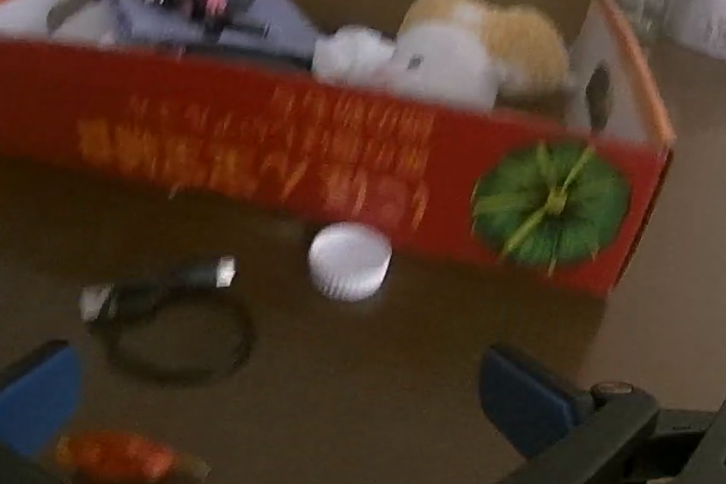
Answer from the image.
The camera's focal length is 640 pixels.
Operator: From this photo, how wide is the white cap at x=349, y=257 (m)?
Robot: I'd say 0.030 metres.
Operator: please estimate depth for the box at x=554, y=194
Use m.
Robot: About 0.219 metres from the camera.
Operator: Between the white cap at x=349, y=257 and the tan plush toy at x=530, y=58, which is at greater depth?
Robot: The tan plush toy is the farther one.
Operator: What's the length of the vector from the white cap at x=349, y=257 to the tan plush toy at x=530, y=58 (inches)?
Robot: Best guess: 7.3 inches.
